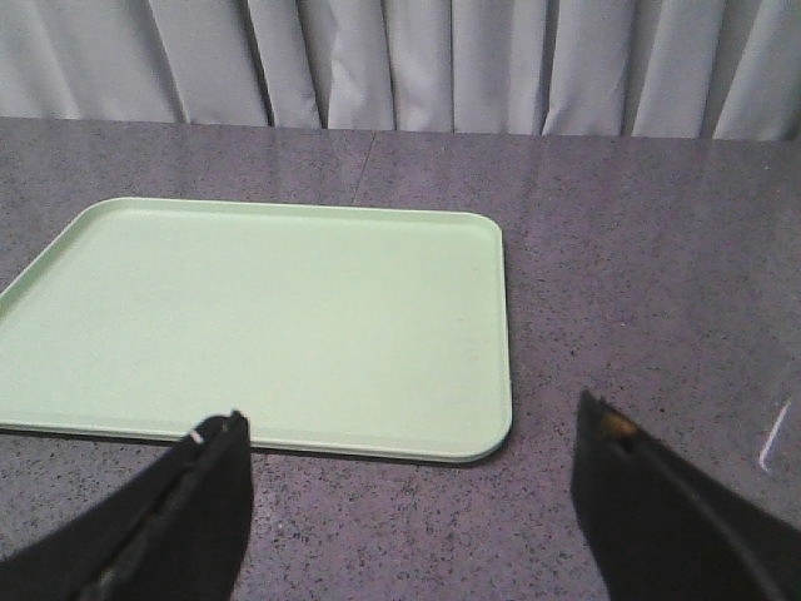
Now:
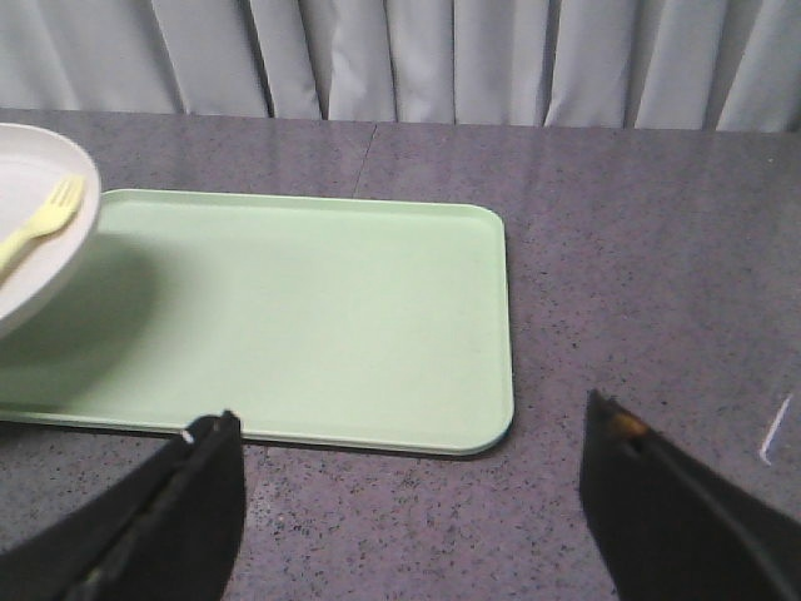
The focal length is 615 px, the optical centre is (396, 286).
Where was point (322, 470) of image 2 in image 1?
[321, 477]
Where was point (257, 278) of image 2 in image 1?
[256, 286]
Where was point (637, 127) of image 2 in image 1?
[634, 135]
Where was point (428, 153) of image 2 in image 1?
[427, 161]
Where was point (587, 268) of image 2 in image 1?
[585, 276]
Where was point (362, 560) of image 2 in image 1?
[361, 567]
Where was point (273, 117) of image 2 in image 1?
[273, 126]
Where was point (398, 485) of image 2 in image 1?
[397, 492]
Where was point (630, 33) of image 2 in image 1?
[626, 43]
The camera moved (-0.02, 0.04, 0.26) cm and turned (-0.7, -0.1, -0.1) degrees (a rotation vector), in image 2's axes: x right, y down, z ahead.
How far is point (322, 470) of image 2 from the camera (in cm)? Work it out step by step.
Match in image 1: (321, 477)
Lens distortion: small
With the camera's turn undone = (321, 477) rotated by (0.7, 0.1, 0.1) degrees = (322, 469)
Parallax in y = 469 - 470 = -1 px, too small to triangulate
Depth by eye ≈ 34.8 cm
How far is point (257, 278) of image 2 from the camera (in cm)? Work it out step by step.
Match in image 1: (256, 286)
Lens distortion: small
With the camera's turn undone = (256, 286) rotated by (0.7, 0.1, 0.1) degrees = (257, 278)
Parallax in x = 257 - 257 = 0 px, too small to triangulate
Depth by eye ≈ 47.7 cm
